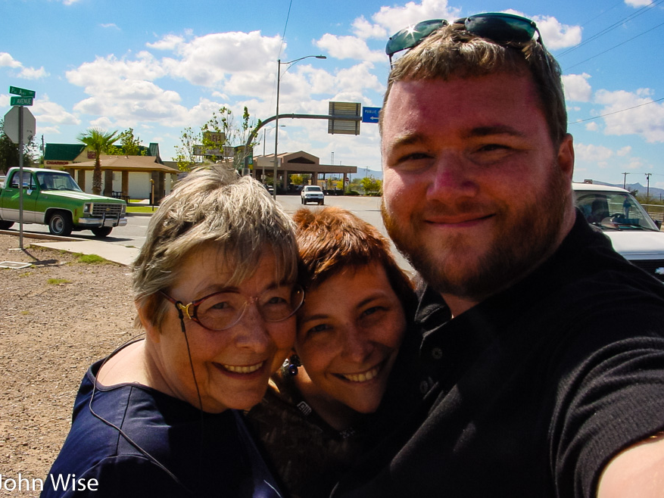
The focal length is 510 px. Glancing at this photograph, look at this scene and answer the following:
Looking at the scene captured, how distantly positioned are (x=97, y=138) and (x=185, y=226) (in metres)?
40.0

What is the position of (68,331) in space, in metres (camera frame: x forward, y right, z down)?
(5.84, -3.00, 0.95)

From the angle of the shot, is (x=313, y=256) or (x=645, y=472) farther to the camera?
(x=313, y=256)

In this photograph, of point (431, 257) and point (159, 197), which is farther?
point (159, 197)

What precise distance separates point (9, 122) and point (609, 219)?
38.3 feet

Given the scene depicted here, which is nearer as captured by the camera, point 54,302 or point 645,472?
point 645,472

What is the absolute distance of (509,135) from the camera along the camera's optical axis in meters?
1.50

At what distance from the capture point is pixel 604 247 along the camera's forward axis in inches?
56.5

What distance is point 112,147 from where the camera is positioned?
47392 millimetres

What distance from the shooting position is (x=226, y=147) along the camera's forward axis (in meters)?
28.5

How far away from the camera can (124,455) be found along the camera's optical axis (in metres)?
1.31

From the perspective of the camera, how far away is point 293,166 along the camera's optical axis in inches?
3147

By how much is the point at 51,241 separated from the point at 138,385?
1369 cm

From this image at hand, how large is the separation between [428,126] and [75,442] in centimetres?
137

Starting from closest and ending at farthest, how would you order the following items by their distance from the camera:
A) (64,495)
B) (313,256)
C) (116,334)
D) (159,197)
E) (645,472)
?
1. (645,472)
2. (64,495)
3. (313,256)
4. (116,334)
5. (159,197)

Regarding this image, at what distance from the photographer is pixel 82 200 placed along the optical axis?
1533cm

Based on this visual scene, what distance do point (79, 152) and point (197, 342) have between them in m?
67.0

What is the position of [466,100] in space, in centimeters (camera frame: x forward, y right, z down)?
(155, 41, -45)

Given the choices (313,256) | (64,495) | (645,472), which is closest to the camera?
(645,472)

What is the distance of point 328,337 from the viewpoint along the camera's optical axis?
6.34 feet

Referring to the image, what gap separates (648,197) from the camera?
157ft

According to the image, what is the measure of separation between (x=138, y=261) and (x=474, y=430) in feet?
4.00

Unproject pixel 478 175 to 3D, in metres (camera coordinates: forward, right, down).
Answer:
(1.51, 0.43, -0.22)
